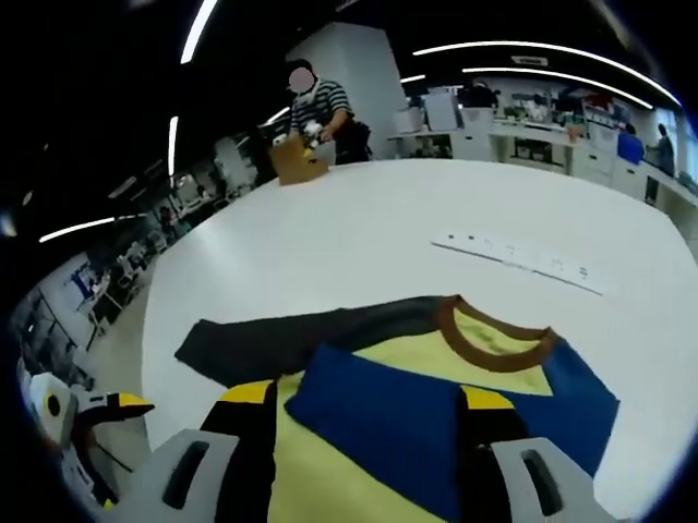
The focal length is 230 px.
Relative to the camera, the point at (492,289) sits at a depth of 0.256 metres.
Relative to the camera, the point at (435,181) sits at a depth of 0.599 metres.
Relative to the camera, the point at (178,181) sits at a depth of 3.324 metres.
